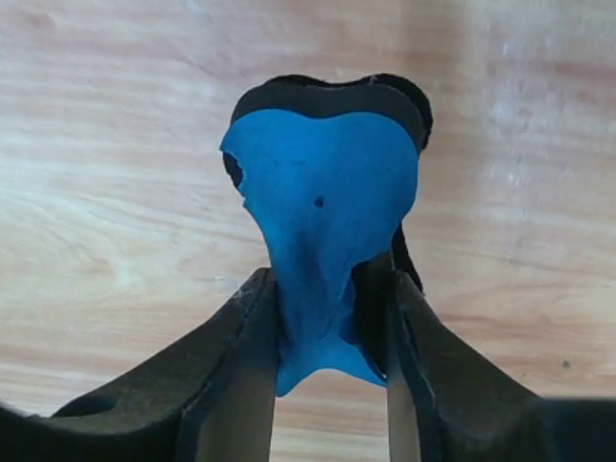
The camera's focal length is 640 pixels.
[INFO] pixel 534,229 z distance from camera: 20.8 cm
[INFO] range to pixel 311,290: 12.8 cm
[INFO] pixel 515,62 distance from viewpoint: 18.5 cm
[INFO] distance from pixel 380,359 to pixel 515,62: 10.1 cm
